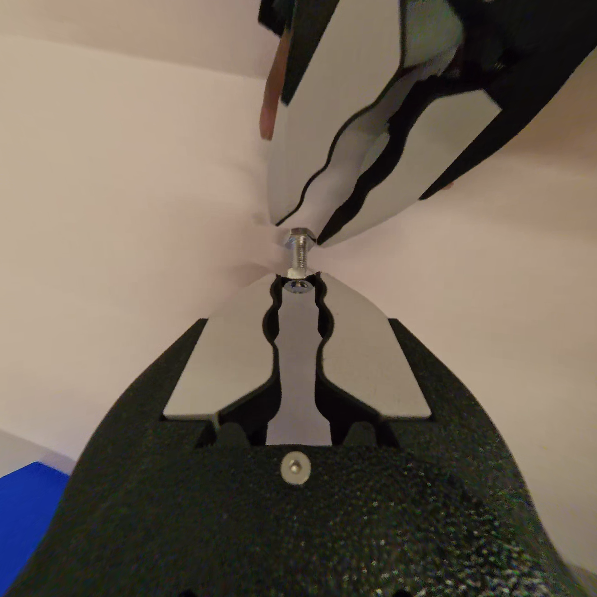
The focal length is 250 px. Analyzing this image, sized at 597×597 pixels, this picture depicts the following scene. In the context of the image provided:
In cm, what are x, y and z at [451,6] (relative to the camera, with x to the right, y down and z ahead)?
(5.1, -9.7, 8.3)

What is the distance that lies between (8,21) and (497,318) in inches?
16.38

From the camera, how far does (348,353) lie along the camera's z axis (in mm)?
82

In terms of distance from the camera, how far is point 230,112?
0.172 meters

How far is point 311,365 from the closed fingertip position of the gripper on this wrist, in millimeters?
61

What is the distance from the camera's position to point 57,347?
19.8 cm

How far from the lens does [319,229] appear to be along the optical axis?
6.51 inches

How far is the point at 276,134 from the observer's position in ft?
0.325

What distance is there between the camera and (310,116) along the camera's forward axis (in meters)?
0.092

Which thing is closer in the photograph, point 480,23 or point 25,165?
point 480,23

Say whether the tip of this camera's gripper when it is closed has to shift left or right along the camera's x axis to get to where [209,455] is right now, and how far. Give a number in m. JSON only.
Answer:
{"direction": "left", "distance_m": 0.018}

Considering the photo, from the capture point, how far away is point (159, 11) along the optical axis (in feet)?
0.579

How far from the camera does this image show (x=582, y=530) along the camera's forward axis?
0.484ft

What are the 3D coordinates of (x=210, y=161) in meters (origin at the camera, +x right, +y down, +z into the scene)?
(-0.061, -0.096, 0.175)

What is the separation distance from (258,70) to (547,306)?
0.768 ft

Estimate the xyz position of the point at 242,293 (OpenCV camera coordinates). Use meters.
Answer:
(-0.025, -0.002, 0.114)

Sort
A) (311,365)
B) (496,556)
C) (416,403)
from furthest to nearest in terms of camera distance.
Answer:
(311,365) → (416,403) → (496,556)

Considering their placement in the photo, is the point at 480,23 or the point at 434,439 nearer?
the point at 434,439

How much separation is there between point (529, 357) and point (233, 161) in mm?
225

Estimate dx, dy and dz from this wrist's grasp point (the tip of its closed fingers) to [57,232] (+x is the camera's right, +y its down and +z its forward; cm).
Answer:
(-18.7, -4.2, 5.1)

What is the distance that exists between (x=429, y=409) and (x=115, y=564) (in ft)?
0.227

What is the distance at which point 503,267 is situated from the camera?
0.491ft

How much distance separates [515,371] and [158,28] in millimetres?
329

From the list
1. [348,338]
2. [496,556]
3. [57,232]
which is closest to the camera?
[496,556]

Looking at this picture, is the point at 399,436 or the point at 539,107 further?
the point at 539,107

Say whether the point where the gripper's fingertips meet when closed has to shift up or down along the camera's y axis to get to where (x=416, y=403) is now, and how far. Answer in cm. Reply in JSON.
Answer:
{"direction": "down", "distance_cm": 3.8}

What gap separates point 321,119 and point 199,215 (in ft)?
0.381
